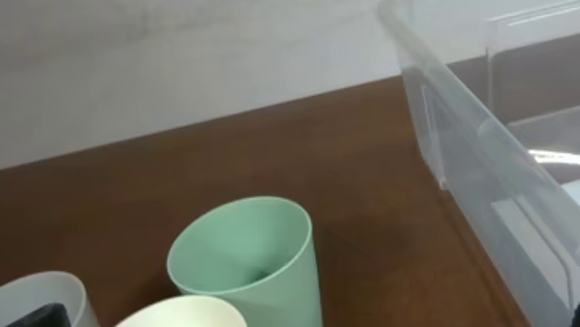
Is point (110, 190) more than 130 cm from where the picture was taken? no
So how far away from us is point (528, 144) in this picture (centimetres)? Close to 42.3 cm.
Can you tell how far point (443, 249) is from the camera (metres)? 0.354 m from the camera.
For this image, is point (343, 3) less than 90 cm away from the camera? yes
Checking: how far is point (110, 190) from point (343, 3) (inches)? Roughly 12.7 in.
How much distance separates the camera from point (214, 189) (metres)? Around 0.502 m.
